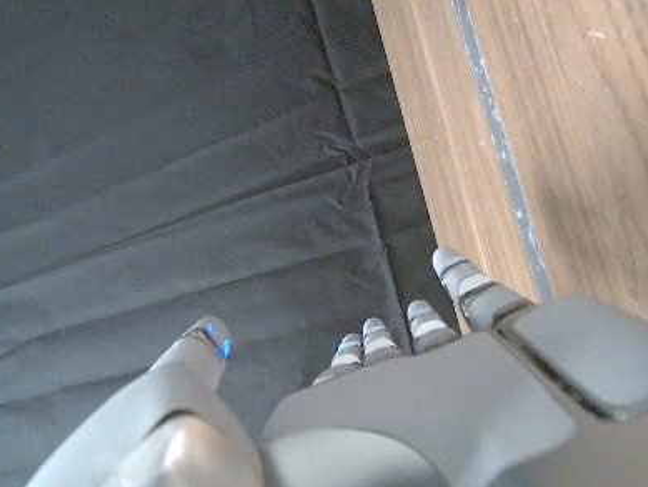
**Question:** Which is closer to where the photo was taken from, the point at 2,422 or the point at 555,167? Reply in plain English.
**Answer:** Of the point at 2,422 and the point at 555,167, the one in front from the camera's view is the point at 555,167.

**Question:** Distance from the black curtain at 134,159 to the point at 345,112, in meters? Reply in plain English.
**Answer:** The distance separating the point at 345,112 and the black curtain at 134,159 is roughly 0.328 m.

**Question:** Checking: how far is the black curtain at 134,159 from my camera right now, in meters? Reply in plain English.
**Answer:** The picture puts the black curtain at 134,159 at a depth of 0.576 m.

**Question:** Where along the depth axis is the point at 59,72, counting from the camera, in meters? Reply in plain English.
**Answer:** The point at 59,72 lies at roughly 0.625 m from the camera.

